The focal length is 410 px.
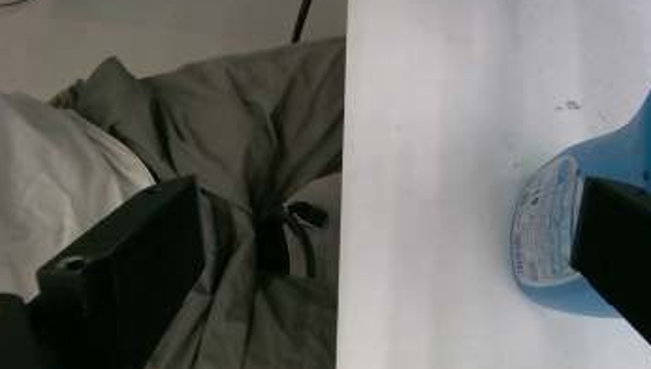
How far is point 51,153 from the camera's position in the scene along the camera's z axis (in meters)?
0.331

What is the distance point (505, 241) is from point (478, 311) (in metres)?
0.048

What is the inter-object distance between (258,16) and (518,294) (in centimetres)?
107.6

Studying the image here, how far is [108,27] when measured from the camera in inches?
47.58

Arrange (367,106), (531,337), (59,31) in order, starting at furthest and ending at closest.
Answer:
(59,31) → (367,106) → (531,337)

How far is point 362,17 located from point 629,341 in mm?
289

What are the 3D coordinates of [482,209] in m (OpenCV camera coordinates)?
(0.107, 0.017, 0.272)

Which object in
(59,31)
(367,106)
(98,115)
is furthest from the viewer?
(59,31)

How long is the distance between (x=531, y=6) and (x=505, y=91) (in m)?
0.075

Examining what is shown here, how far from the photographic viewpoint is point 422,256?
273 millimetres

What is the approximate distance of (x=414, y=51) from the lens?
30.7 centimetres

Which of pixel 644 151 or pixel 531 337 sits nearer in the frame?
pixel 644 151

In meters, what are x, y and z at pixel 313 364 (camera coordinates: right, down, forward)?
(-0.011, 0.175, 0.406)

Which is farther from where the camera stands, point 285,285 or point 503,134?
point 285,285

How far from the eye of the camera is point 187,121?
0.433 meters

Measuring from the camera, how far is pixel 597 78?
278mm

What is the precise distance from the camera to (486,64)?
29.5 centimetres

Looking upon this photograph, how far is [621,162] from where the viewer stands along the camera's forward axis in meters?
0.136

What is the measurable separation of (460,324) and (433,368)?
0.031 m

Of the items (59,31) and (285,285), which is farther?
(59,31)

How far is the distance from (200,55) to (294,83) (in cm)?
81.1

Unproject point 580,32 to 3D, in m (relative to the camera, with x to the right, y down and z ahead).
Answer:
(0.189, -0.113, 0.287)

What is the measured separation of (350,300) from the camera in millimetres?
275
